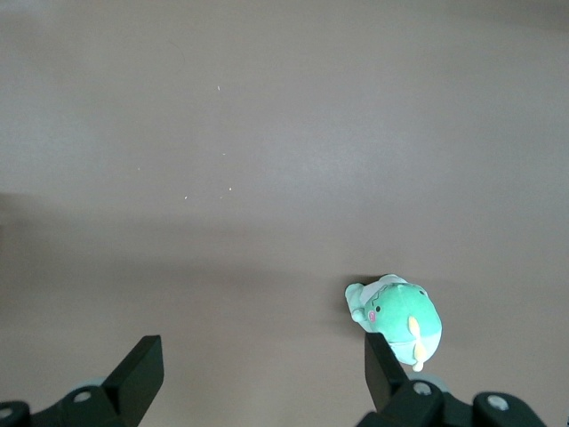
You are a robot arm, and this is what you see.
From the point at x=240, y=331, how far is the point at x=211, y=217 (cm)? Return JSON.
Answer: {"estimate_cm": 22.1}
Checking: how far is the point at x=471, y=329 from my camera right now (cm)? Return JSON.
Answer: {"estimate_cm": 65.6}
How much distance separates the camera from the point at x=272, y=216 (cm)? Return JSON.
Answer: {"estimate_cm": 62.9}
